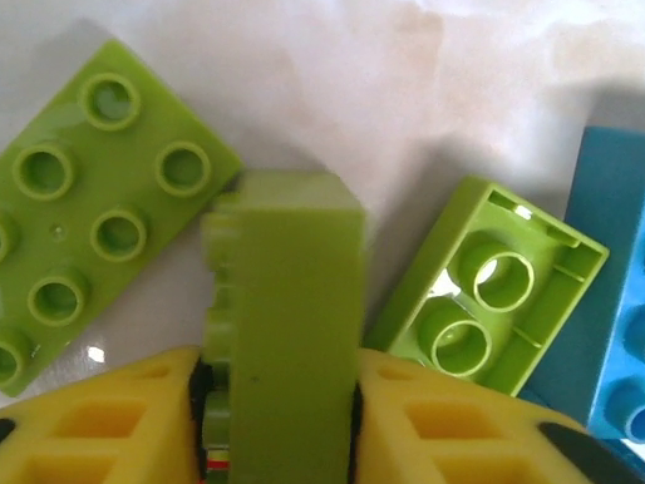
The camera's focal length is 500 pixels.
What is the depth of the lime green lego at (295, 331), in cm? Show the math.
Physical span ≈ 2.3 cm
Edges: (206, 325), (360, 336)
Span in pixels = √((360 − 206)² + (336 − 325)²) = 154 px
Distance from the camera = focal length × physical span ÷ span in pixels = 500 × 2.3 ÷ 154 = 7.5 cm
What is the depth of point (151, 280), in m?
0.100
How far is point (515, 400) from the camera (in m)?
0.069
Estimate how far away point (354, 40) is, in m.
0.096
